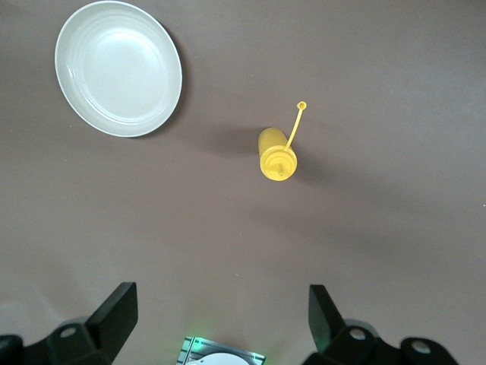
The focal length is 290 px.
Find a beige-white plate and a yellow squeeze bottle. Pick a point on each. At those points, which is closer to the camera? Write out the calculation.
Beige-white plate: at (118, 68), depth ≈ 47.1 cm
Yellow squeeze bottle: at (277, 155), depth ≈ 36.7 cm
Compare the depths: 36.7 < 47.1
Closer: yellow squeeze bottle
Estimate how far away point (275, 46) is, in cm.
45.7
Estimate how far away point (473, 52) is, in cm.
45.1
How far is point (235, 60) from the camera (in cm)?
46.6
